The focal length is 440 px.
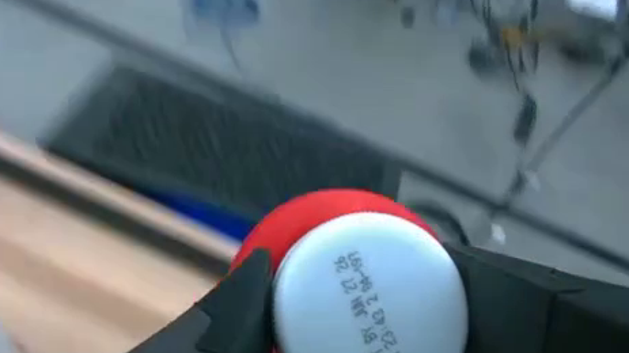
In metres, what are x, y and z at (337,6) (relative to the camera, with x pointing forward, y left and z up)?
(2.139, -0.110, 0.821)

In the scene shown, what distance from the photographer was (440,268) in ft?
0.289

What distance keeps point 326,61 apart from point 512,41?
103.4cm

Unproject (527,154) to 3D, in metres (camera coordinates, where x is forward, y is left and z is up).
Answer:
(1.856, -0.895, 0.094)

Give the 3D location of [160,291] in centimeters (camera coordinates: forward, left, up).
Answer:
(42.6, 15.1, -11.3)

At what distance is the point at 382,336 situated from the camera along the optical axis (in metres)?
0.082

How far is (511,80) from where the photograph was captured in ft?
6.975

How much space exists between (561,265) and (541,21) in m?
1.372

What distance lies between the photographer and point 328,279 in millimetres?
84

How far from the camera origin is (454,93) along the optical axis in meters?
1.970

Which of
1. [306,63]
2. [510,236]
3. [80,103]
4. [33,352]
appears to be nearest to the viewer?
[33,352]

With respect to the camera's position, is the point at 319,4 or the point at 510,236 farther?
the point at 319,4

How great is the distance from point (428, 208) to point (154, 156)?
1.097 meters

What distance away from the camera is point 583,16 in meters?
2.342

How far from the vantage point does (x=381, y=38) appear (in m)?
2.070

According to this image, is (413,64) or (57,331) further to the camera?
(413,64)

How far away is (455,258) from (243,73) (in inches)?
67.84

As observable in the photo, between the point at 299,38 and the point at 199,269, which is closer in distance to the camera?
the point at 199,269

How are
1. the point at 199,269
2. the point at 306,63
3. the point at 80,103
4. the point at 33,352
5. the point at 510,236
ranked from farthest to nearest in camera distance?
the point at 306,63 → the point at 510,236 → the point at 80,103 → the point at 199,269 → the point at 33,352

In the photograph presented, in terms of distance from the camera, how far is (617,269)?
1610mm

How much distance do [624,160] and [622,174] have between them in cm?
8.8

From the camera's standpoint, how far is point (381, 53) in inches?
78.96

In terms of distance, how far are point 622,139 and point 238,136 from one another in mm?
2016
